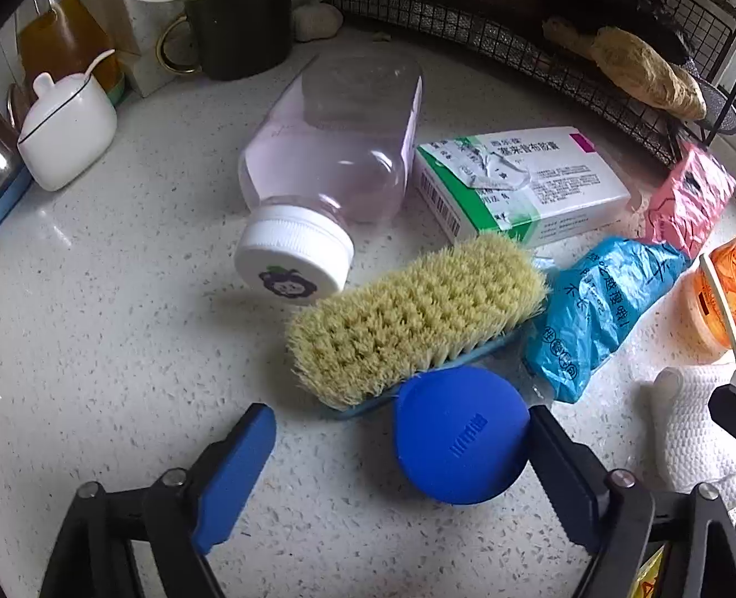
<question>What's the additional depth of the medicine box @ (x=525, y=184) compared with the plastic bottle @ (x=330, y=161)?</question>
<answer>Around 2.3 centimetres</answer>
<question>the depth at the bristle brush @ (x=419, y=317)?</question>
<answer>Around 10.3 centimetres</answer>
<question>How far away from the viewer does the blue wrapper @ (x=597, y=317) sit?</question>
<answer>Around 10.1 centimetres</answer>
<question>In three-dimensional space, how far apart are the bristle brush @ (x=419, y=317) and the blue wrapper @ (x=597, y=317)?</question>
<answer>Around 6.5 centimetres</answer>
<question>Length of the straight line joining the medicine box @ (x=525, y=184) and the plastic bottle @ (x=330, y=161)?</question>
<answer>Around 8.2 centimetres</answer>
<question>How much distance separates the camera from the round blue lid @ (x=461, y=434)?</question>
<answer>Around 9.1 centimetres</answer>
